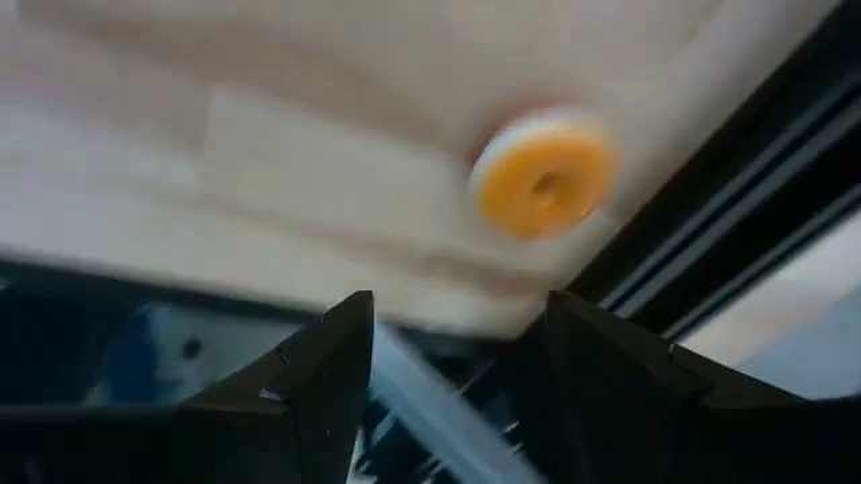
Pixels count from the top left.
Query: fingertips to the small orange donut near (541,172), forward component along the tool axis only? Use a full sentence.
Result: Counting only the direction the gripper points, the small orange donut near (541,172) is ahead of the jaw tips by 6.5 centimeters.
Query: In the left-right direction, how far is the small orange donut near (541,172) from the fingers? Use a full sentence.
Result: Laterally, the small orange donut near (541,172) lies away from the gripper tips by 3.1 centimeters to the right.
